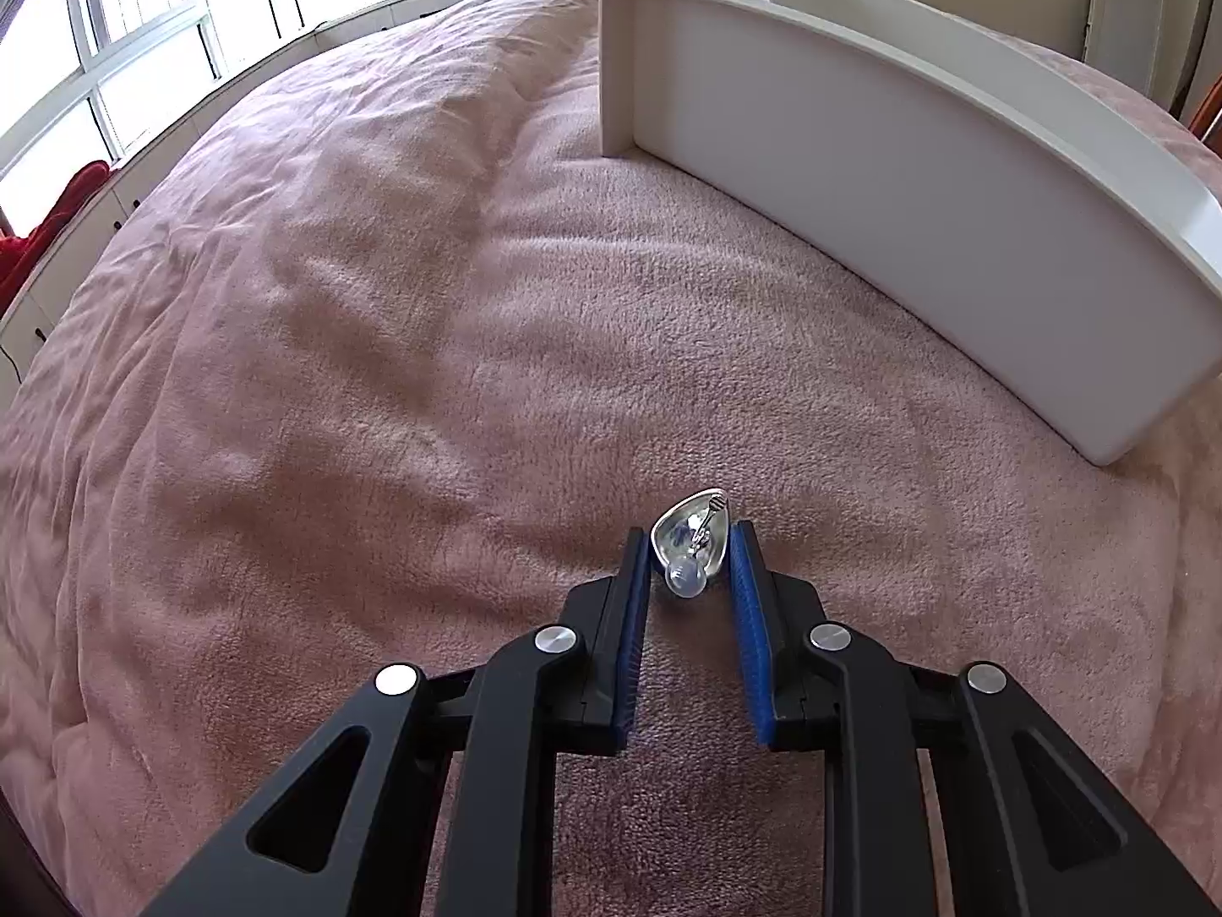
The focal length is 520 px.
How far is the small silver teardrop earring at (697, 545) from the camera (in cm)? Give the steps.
Physical size ≈ 2.1 cm
Edges: (681, 501), (710, 580)
Apparent size = √((710 − 681)² + (580 − 501)²) = 84 px
Distance from the camera = focal length × physical size ÷ apparent size = 520 × 2.1 ÷ 84 = 13.0 cm
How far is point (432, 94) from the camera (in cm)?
27.0
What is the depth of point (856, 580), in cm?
13.2
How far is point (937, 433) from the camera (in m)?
0.165
